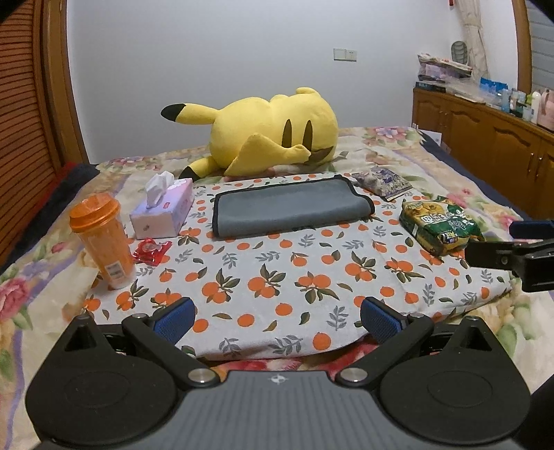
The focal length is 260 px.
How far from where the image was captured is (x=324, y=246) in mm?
416

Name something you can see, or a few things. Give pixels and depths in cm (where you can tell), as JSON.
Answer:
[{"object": "orange-print cloth", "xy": [277, 277], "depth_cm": 36.1}, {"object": "red wrapper", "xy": [151, 251], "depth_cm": 40.0}, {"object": "purple packet", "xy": [383, 178], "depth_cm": 56.4}, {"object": "orange bottle", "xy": [102, 239], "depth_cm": 29.2}, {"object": "yellow plush", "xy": [270, 133]}, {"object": "wooden cabinet", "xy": [492, 138]}]

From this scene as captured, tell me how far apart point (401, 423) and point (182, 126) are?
1.886 m

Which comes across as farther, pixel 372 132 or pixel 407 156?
pixel 372 132

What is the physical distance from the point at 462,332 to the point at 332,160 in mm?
783

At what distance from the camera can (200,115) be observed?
647mm

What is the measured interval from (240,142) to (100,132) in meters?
1.561

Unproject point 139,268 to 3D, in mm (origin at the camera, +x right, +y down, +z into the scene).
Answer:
(-235, 48, 385)

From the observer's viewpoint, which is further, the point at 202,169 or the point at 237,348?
the point at 202,169

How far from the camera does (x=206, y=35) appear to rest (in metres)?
1.235

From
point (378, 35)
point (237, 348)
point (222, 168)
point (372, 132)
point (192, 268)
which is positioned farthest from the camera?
point (378, 35)

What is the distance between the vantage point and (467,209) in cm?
53.8

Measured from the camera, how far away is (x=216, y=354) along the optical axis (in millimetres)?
260

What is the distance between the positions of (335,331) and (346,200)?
297mm

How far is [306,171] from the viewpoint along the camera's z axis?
760 mm

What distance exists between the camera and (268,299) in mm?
328

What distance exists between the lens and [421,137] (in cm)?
97.3

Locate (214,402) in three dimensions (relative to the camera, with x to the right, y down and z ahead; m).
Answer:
(-0.015, 0.037, 0.049)
